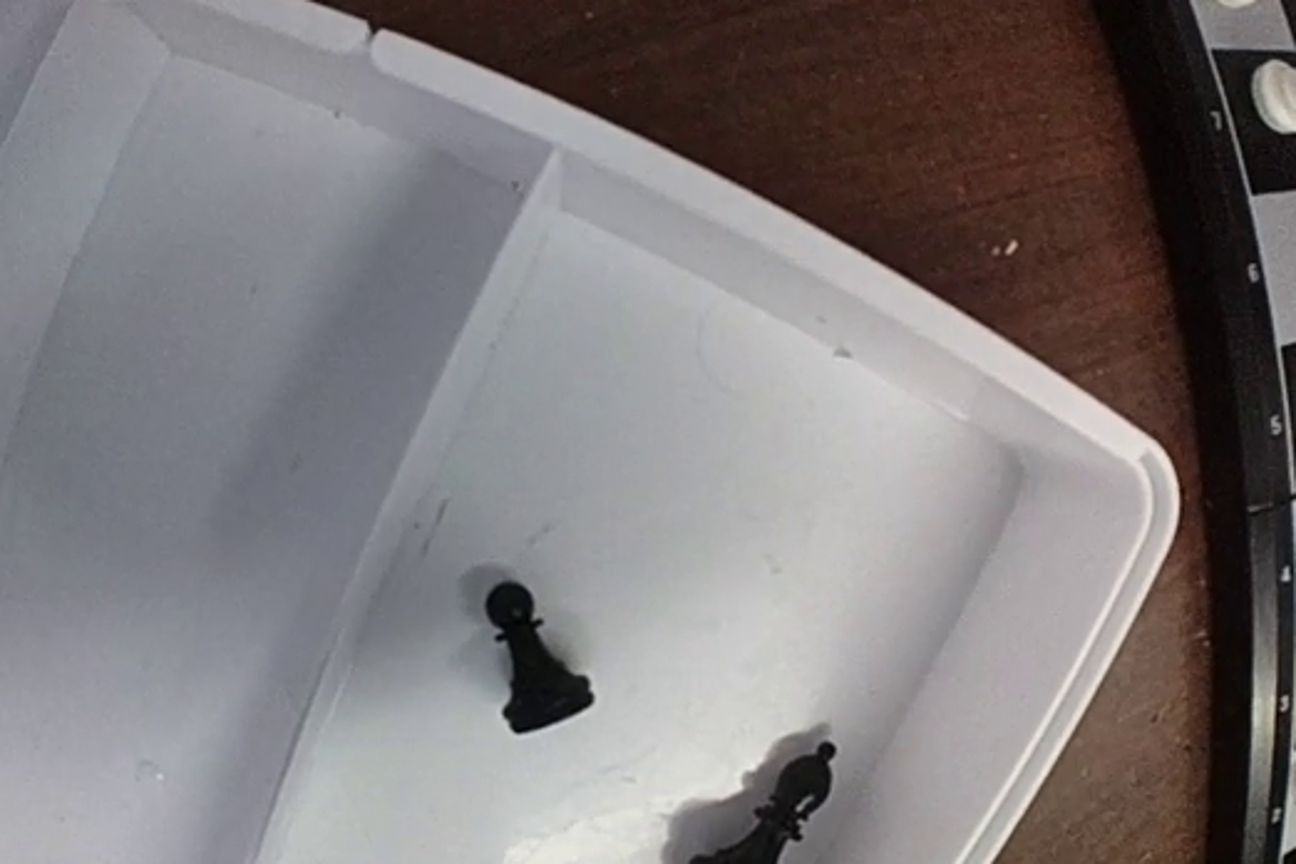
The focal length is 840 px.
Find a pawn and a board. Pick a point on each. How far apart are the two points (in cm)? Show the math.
Pawn: pixel (547, 691), depth ≈ 13.7 cm
Board: pixel (1274, 219), depth ≈ 12.8 cm
Gap across the image ≈ 17.4 cm
Depth gap = 13.7 − 12.8 = 0.9 cm
Total distance = √(gap across the image² + depth gap²) = √(17.4² + 0.9²) = 17.4 cm
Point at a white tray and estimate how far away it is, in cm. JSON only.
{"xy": [237, 326], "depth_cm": 13.2}
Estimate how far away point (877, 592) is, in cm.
14.7
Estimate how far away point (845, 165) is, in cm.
13.8
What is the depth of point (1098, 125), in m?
0.139
